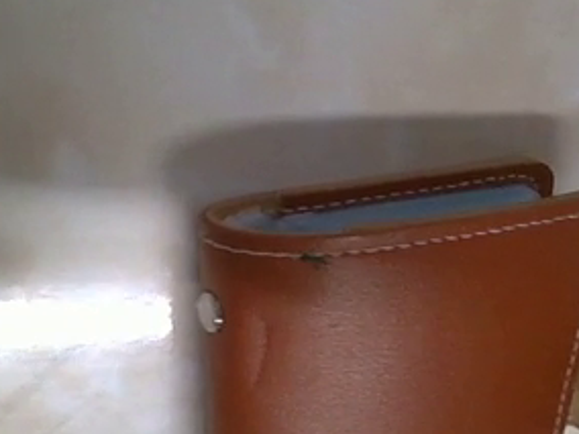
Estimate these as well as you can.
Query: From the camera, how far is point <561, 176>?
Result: 6.5 inches.
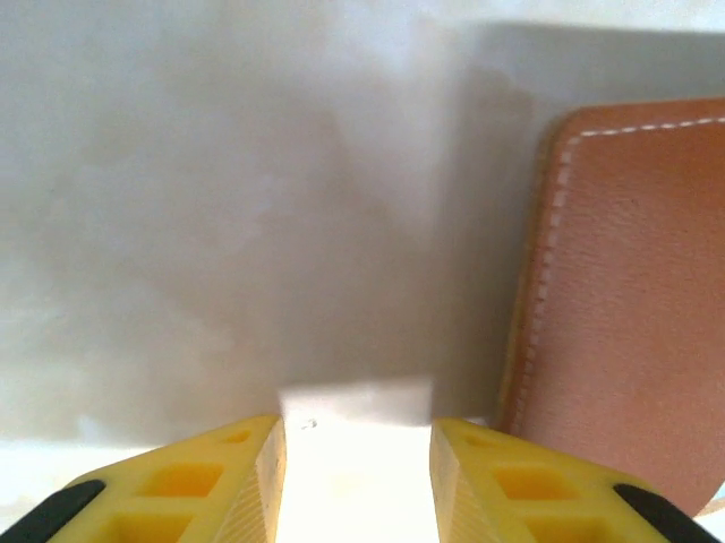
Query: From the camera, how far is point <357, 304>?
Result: 3.3 inches.
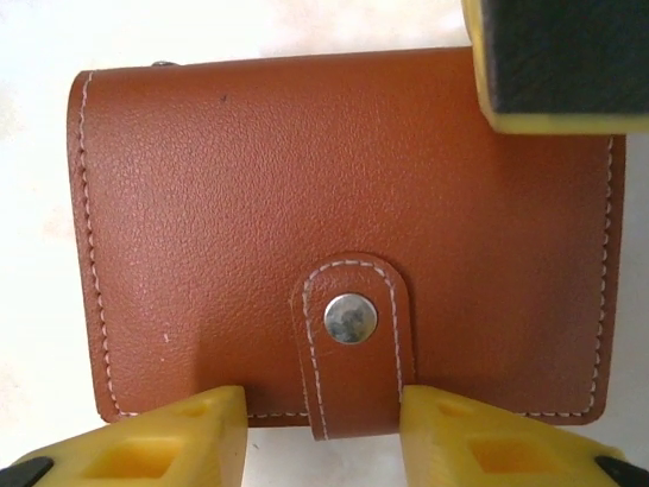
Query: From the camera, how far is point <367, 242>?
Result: 3.5 inches.
